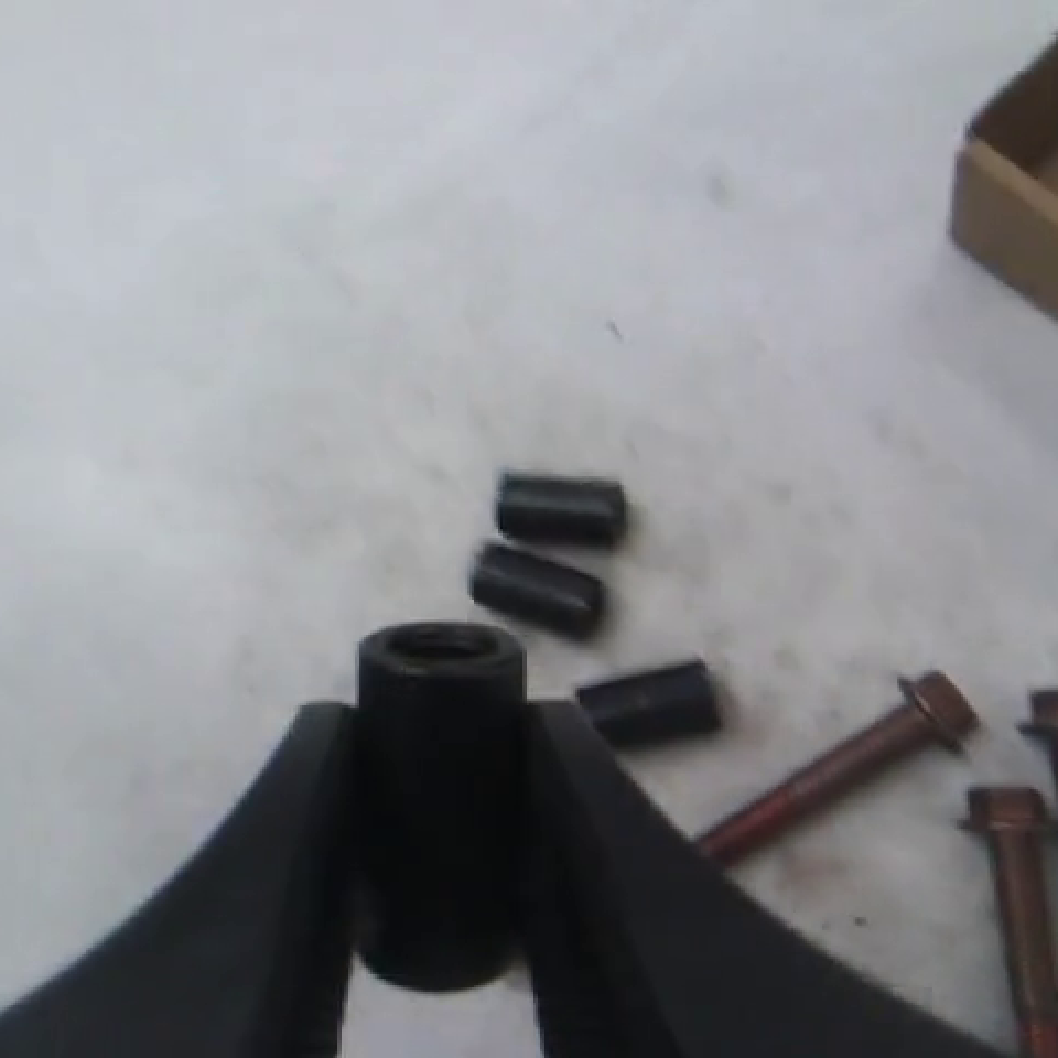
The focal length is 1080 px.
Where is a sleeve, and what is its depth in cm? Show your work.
Pixel: (441, 851)
Edges: (440, 622), (440, 992)
Span in pixels = 992 - 622 = 370 px
Physical span: about 3.7 cm
Depth = focal length * physical span / span in pixels = 1080 * 3.7 / 370 = 10.8 cm
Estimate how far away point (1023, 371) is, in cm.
28.4
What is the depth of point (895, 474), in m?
0.28
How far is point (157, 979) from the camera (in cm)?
6.7
